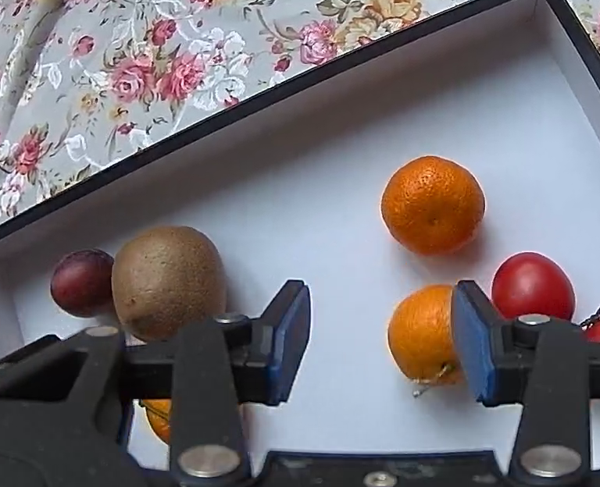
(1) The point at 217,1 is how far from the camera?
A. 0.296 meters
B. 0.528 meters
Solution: A
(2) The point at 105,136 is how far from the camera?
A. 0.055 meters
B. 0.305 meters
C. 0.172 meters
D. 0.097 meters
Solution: B
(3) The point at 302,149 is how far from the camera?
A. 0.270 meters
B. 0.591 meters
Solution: A
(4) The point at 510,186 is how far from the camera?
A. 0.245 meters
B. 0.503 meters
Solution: A
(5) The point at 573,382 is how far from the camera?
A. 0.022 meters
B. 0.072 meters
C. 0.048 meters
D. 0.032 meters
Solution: B
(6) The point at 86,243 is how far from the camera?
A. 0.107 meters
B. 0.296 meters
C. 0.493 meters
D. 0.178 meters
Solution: B
